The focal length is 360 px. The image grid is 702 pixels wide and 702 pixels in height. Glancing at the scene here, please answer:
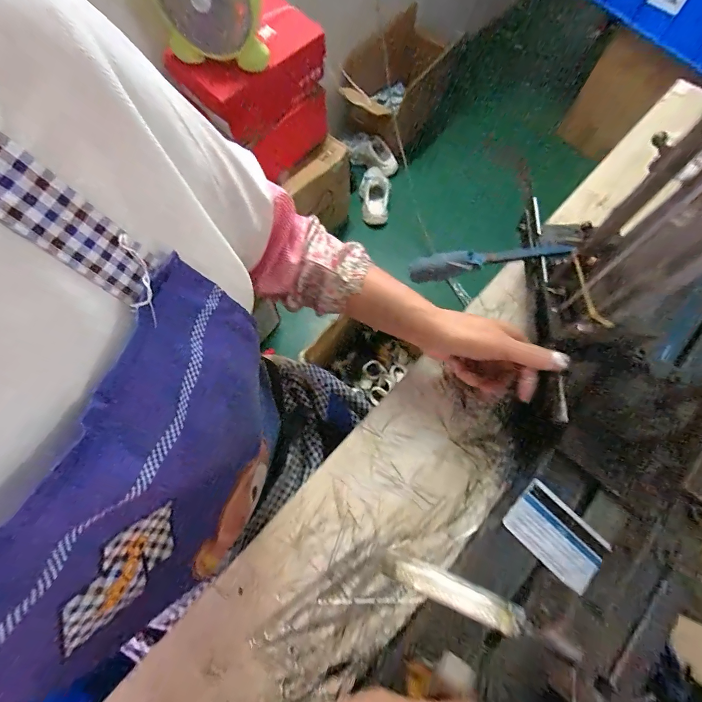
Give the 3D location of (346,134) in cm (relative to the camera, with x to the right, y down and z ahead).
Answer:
(-1.9, -83.2, 137.9)

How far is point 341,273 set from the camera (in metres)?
0.363

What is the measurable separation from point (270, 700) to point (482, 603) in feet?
0.771

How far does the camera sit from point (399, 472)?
1.281 ft

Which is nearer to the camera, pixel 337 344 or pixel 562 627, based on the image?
pixel 562 627

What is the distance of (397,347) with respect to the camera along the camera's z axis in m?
1.059

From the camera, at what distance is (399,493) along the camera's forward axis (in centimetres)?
38.3

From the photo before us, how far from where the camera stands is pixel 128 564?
21.4 centimetres

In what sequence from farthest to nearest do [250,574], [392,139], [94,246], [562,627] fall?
[392,139] → [250,574] → [562,627] → [94,246]

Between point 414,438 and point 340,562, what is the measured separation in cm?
14.7

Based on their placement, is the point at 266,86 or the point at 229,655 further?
the point at 266,86

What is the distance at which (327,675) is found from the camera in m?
0.332

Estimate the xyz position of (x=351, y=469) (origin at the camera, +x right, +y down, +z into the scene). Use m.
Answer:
(0.000, 0.130, 0.393)

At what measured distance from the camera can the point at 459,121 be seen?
1.144 meters

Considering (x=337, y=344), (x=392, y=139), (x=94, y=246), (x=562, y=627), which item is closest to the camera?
(x=94, y=246)

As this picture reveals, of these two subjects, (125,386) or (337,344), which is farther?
(337,344)

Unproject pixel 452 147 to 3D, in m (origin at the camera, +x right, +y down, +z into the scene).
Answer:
(0.343, -0.685, 1.210)

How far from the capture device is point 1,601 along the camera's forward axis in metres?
0.153

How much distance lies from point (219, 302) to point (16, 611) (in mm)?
176

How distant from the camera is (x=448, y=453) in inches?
15.64

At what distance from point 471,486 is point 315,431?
19.4 centimetres

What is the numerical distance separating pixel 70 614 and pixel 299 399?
30.6cm

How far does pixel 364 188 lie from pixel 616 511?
4.130 feet
